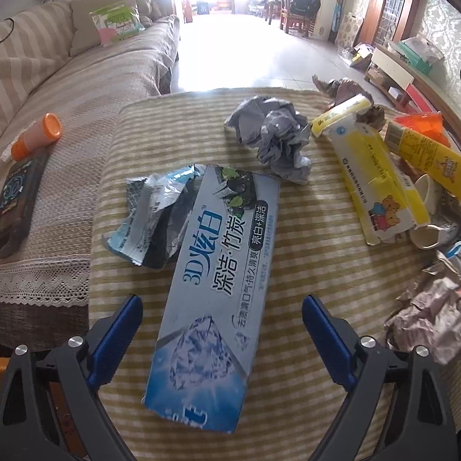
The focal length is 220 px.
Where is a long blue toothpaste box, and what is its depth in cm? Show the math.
Pixel: (219, 283)
Edge pixels: (170, 286), (263, 309)
Size in the image = √((263 − 170)² + (309 − 286)²) = 96 px
True size ≈ 4.6 cm
Distance from the camera = focal length × true size ÷ size in the image = 220 × 4.6 ÷ 96 = 10.5 cm
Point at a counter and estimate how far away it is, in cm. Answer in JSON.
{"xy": [294, 248], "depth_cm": 15.0}
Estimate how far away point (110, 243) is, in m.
0.119
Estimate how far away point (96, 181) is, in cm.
24.5
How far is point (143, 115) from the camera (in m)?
0.210
